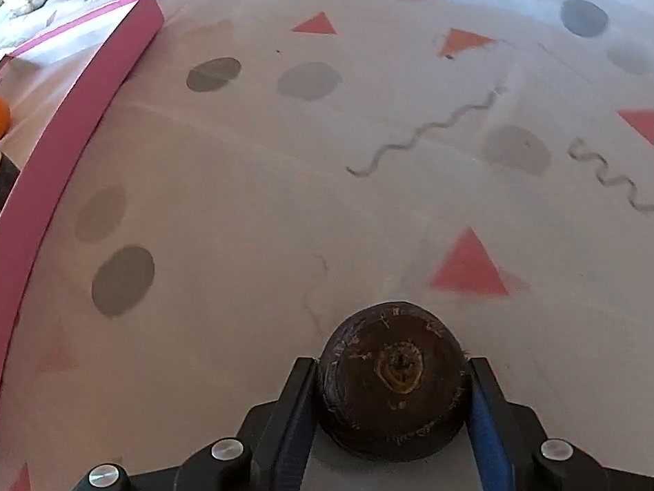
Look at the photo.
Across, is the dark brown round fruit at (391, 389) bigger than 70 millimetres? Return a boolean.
False
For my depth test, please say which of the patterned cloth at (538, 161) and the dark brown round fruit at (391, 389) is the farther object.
The patterned cloth.
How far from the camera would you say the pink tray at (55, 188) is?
158 millimetres.
